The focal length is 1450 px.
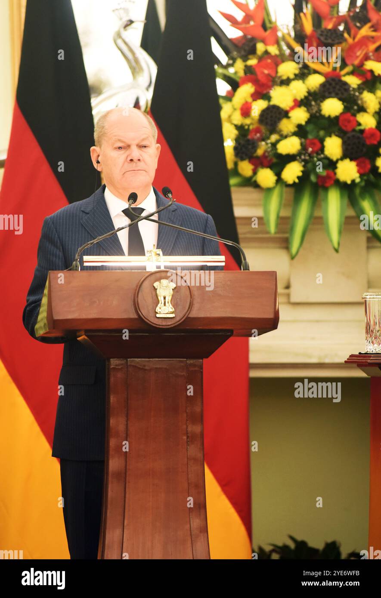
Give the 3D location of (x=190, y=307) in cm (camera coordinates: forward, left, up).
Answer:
(287, 0, -2)

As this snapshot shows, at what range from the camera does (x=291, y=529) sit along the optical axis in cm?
685

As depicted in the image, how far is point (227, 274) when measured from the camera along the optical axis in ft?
9.71

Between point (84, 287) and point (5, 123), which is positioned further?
point (5, 123)

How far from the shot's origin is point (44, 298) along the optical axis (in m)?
3.15

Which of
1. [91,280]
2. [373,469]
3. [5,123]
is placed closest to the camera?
[91,280]

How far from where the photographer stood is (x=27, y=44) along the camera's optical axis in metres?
6.06

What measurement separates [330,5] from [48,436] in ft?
7.61

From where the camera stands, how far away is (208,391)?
601 cm

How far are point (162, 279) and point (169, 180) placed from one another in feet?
11.0

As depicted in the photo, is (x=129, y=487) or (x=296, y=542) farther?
(x=296, y=542)

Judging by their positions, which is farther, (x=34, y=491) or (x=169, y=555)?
(x=34, y=491)

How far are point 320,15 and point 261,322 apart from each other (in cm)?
377

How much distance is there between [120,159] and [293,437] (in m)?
3.00

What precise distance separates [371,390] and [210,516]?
4.91 ft

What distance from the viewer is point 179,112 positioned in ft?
20.4

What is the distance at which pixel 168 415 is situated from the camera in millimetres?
3176

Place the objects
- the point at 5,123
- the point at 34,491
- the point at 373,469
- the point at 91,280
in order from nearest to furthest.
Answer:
the point at 91,280 → the point at 373,469 → the point at 34,491 → the point at 5,123

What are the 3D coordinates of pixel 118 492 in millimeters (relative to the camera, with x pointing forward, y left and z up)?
(3121, 156, -418)

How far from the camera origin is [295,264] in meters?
6.64

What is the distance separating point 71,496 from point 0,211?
7.77 feet

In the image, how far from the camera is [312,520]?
6.87 m

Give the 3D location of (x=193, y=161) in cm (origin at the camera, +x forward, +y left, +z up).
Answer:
(616, -1, 59)
